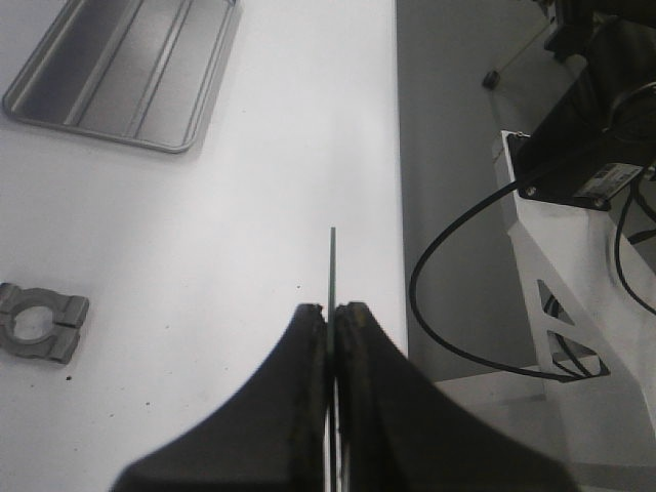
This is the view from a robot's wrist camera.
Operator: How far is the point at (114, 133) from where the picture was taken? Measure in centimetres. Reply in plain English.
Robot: The point at (114, 133) has a depth from the camera of 40.1 cm.
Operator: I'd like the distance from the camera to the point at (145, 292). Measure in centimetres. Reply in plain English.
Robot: The point at (145, 292) appears at a camera distance of 33.7 cm.
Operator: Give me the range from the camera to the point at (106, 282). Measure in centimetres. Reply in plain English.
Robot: Measured from the camera, the point at (106, 282) is 33.5 cm away.
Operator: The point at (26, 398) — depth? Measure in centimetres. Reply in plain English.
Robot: The distance between the lens and the point at (26, 398) is 28.6 cm.
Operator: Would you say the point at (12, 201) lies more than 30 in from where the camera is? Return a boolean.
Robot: False
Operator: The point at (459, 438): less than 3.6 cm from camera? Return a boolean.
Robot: False
